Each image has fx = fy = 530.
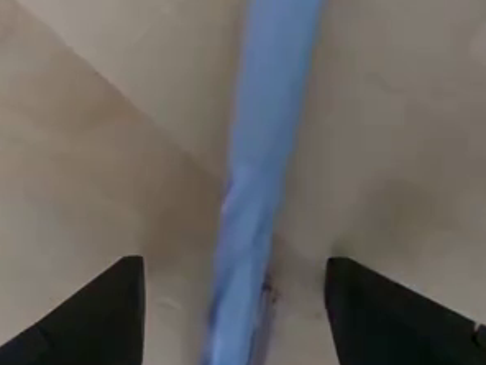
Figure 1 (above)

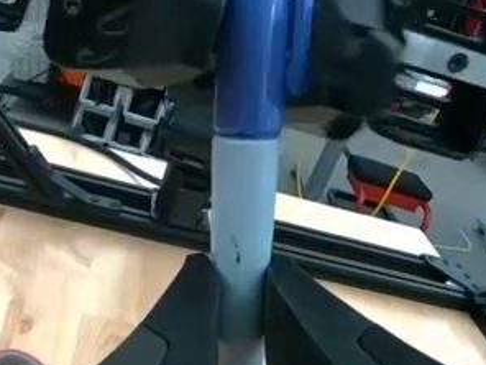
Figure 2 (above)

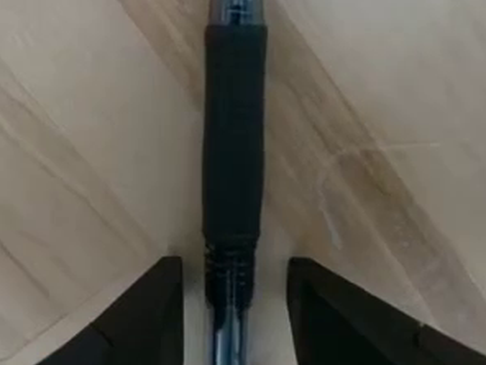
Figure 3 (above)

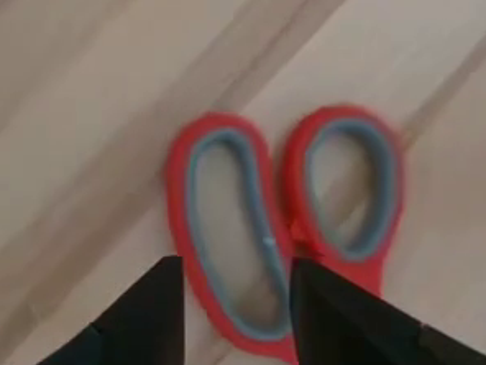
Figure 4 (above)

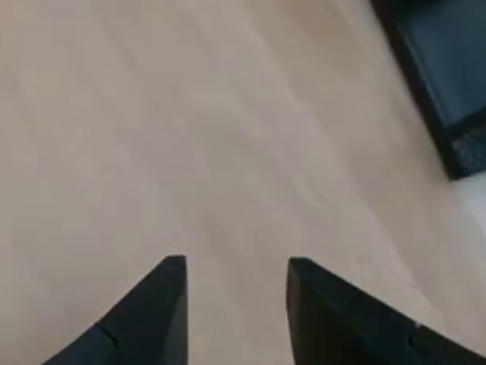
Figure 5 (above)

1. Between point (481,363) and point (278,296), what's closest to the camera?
point (481,363)
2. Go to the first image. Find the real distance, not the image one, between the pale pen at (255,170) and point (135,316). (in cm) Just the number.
3.4
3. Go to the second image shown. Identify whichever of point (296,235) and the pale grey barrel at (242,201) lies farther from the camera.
point (296,235)
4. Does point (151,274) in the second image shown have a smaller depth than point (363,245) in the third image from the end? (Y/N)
N.
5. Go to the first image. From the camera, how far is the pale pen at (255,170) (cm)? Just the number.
9.9
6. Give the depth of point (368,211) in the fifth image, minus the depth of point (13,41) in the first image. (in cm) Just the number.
11.2
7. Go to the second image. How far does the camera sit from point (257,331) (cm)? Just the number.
10.0
